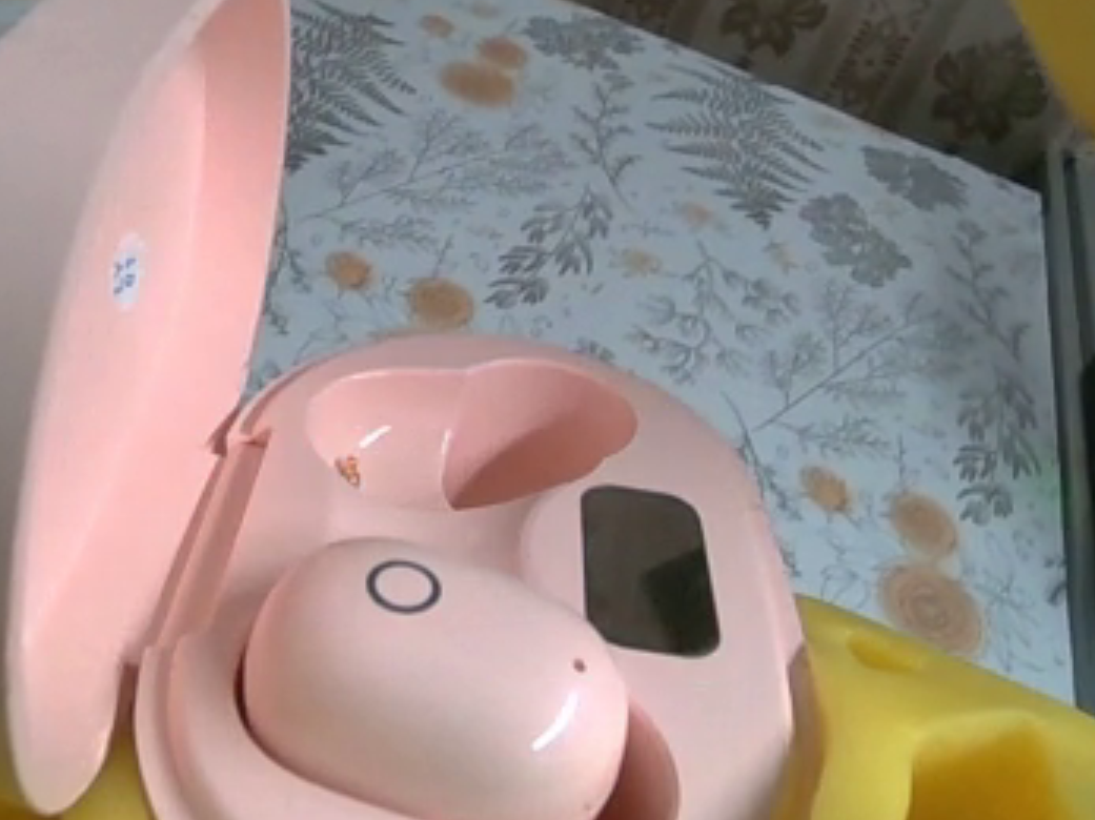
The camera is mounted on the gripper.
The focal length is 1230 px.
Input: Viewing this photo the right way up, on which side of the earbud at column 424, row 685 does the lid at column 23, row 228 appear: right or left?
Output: left
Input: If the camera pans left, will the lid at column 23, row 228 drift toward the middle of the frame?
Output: yes
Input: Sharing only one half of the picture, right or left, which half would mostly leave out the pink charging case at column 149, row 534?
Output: right
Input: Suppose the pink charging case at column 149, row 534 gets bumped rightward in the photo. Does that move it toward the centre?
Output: yes
